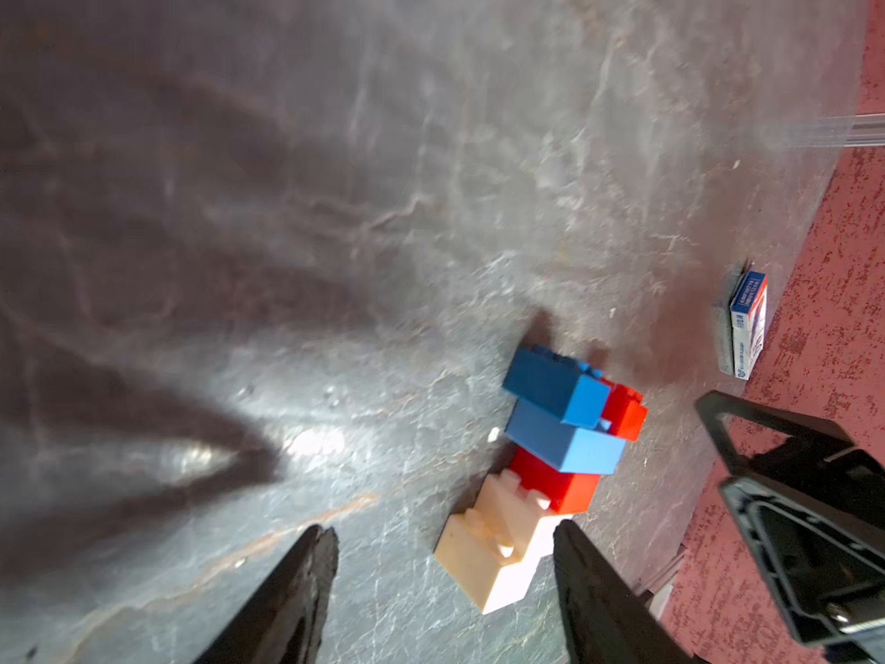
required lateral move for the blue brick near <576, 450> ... Right.
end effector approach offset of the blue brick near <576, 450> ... 5.8 cm.
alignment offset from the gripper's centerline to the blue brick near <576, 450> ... 5.7 cm to the right, then 2.7 cm down.
